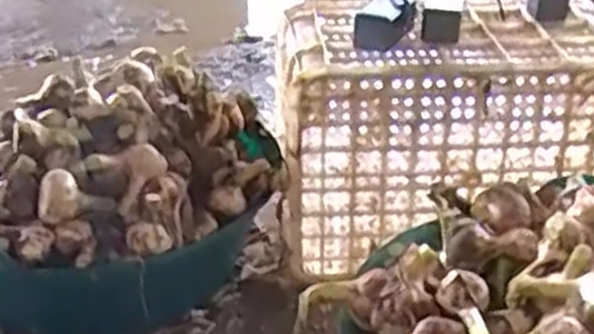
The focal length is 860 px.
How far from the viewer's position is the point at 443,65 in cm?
114.2

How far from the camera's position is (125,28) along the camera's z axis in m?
2.46

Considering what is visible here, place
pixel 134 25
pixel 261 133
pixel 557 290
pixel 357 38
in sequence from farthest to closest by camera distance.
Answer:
1. pixel 134 25
2. pixel 261 133
3. pixel 357 38
4. pixel 557 290

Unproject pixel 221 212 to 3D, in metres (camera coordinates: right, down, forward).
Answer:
(-0.098, 0.059, 1.129)

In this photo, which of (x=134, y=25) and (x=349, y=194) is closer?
(x=349, y=194)

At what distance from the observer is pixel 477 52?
1.18 meters

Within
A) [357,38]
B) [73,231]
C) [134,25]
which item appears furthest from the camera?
[134,25]

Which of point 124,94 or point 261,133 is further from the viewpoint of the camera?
point 261,133

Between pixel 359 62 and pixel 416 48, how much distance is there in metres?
0.08

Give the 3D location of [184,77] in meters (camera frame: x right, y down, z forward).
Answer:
(-0.165, -0.131, 1.260)

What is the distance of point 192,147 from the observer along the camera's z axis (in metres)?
1.17

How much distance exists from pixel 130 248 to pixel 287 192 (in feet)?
0.82

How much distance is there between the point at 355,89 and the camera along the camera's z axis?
113.5 centimetres

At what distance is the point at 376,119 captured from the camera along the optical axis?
1.16 metres

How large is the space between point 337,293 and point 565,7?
62.1 cm

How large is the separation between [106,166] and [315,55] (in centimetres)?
32.0

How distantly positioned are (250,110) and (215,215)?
0.26 m

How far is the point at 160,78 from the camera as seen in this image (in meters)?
1.23

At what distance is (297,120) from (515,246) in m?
0.36

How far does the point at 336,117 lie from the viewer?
1153mm

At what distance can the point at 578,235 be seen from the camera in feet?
2.84

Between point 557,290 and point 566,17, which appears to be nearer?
point 557,290

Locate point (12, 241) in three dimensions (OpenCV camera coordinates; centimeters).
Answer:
(-34.1, 8.9, 103.9)
